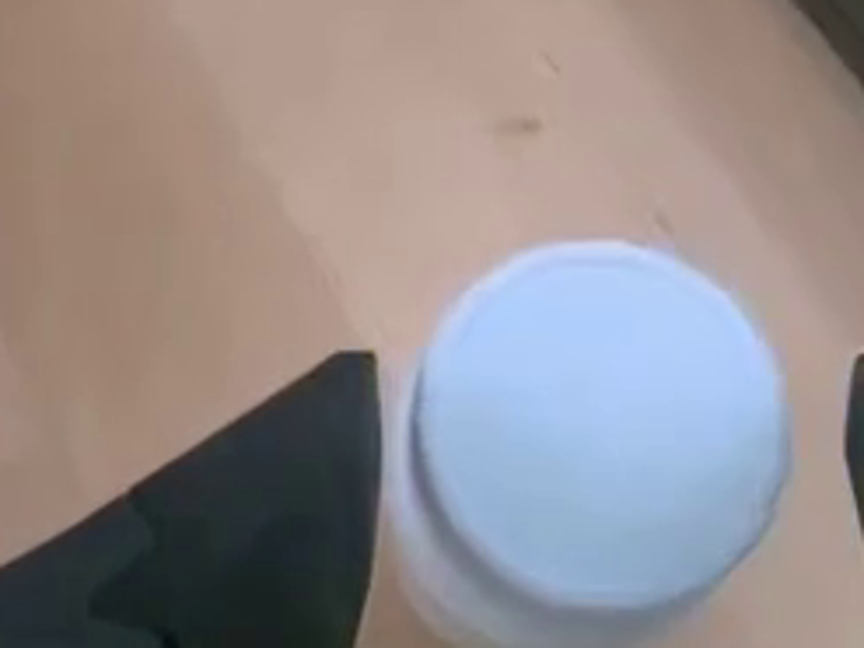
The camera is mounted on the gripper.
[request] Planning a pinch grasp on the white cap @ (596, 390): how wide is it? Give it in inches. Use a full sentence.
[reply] The width across the white cap @ (596, 390) works out to 1.3 inches.
